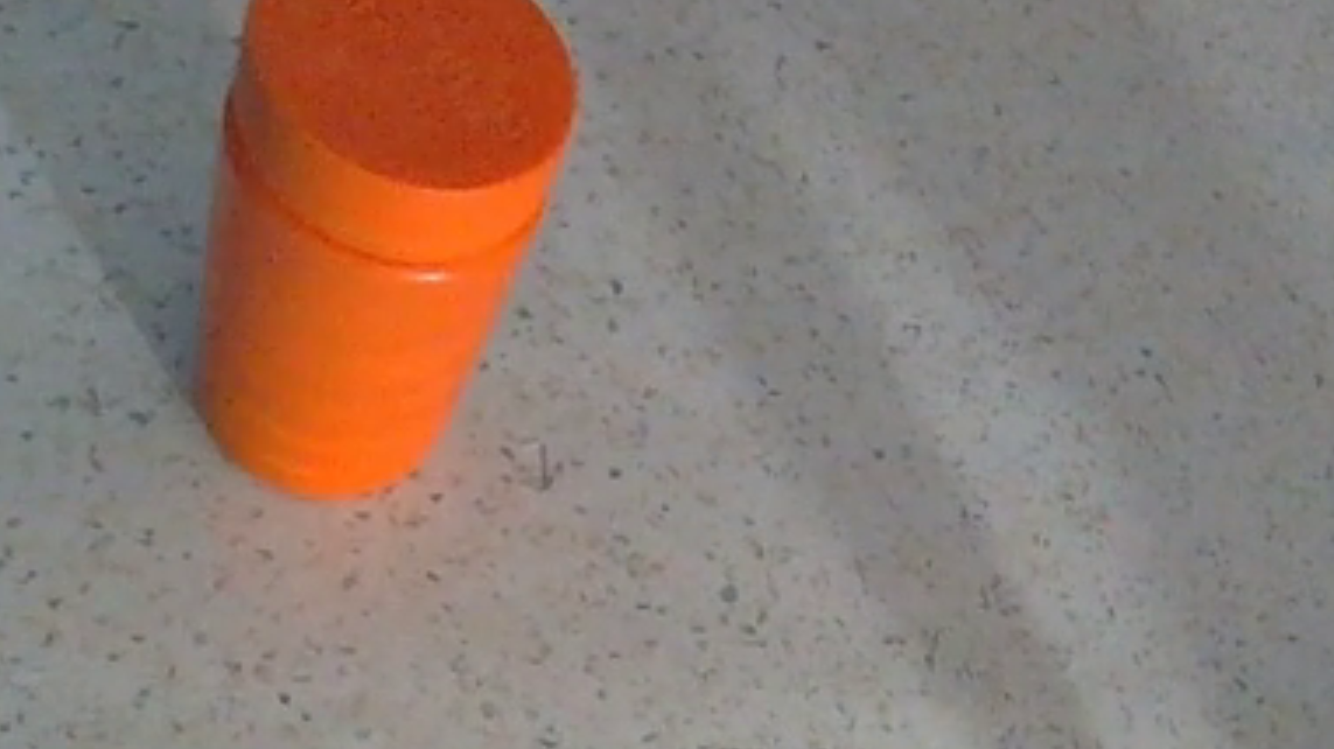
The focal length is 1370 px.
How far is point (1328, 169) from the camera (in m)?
0.49
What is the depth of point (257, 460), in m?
0.28
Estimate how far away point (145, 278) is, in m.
0.29
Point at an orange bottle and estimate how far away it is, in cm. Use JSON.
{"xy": [404, 92], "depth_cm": 20.4}
